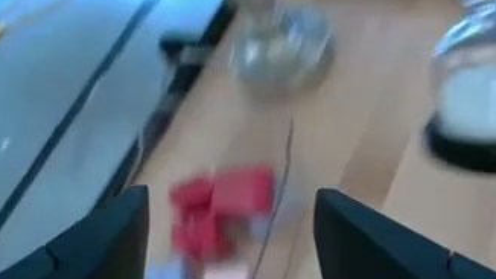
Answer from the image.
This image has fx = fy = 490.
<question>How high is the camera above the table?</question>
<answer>About 46.0 centimeters</answer>
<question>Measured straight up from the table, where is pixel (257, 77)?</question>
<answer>About 2.8 centimeters</answer>
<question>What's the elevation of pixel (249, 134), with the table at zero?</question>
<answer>About 0.0 centimeters</answer>
